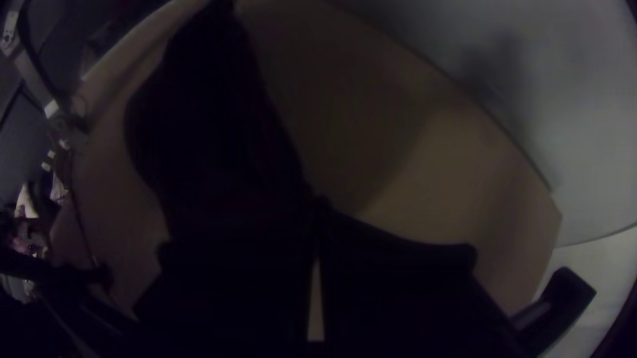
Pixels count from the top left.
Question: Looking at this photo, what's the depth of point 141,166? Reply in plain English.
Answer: Point 141,166 appears at a camera distance of 26.8cm.

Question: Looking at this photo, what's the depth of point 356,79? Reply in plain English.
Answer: Point 356,79 appears at a camera distance of 37.3cm.

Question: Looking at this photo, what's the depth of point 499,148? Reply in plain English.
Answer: Point 499,148 appears at a camera distance of 32.8cm.

